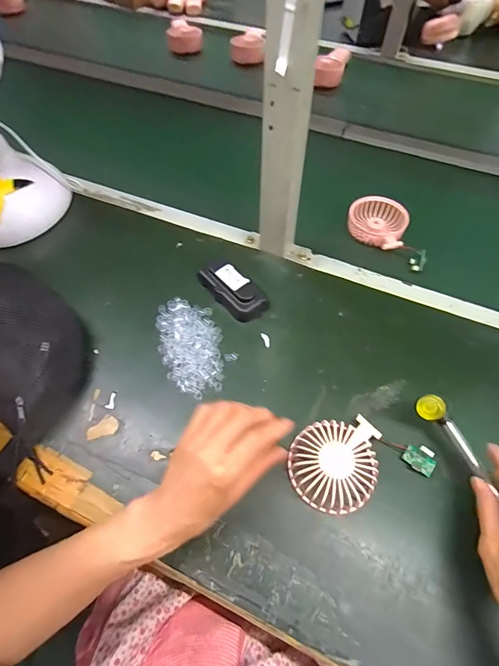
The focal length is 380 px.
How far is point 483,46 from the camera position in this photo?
42.04 inches

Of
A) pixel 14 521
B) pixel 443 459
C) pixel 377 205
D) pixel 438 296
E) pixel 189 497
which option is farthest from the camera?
pixel 377 205

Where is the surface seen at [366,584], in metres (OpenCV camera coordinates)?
(0.107, 0.228, 0.342)

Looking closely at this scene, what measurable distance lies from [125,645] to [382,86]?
1.244 metres

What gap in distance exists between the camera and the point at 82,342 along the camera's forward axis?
18.18 inches

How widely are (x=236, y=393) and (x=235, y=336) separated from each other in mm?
75

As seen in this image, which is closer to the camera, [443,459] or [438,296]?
[443,459]

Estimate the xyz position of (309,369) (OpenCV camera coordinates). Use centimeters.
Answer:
(7.2, 4.4, 45.7)

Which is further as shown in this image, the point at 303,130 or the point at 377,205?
the point at 377,205

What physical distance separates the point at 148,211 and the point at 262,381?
355 millimetres

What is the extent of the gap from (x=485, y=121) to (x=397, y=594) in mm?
1121

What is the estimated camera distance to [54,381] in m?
0.416

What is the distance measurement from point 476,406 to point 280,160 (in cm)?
35.5

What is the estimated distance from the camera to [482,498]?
0.334 m

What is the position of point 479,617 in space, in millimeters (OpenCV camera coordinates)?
(202, 249, 331)

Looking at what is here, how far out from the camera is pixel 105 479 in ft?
1.292

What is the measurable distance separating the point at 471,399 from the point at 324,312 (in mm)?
196

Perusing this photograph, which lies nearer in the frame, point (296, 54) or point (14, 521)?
point (296, 54)

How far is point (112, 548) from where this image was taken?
1.037ft

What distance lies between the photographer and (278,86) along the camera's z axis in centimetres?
36.9

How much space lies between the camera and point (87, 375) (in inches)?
17.82

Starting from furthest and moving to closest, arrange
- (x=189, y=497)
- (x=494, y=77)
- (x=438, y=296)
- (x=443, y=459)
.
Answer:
1. (x=494, y=77)
2. (x=438, y=296)
3. (x=443, y=459)
4. (x=189, y=497)

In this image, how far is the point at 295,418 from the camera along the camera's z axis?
427mm
